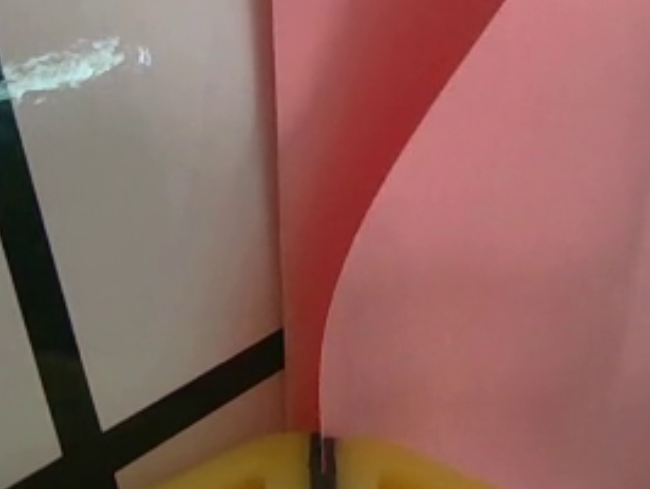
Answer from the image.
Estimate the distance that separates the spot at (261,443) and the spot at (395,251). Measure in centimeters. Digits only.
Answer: 2.7
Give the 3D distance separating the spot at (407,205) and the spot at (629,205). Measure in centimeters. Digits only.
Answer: 4.4
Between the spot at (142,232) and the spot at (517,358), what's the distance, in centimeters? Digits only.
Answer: 5.6
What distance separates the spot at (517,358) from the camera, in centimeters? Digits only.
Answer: 12.2
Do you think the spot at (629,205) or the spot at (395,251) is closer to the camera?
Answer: spot at (395,251)
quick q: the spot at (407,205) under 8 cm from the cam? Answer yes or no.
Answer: No.
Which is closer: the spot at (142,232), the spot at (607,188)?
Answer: spot at (142,232)
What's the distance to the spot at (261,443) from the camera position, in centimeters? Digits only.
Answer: 9.0
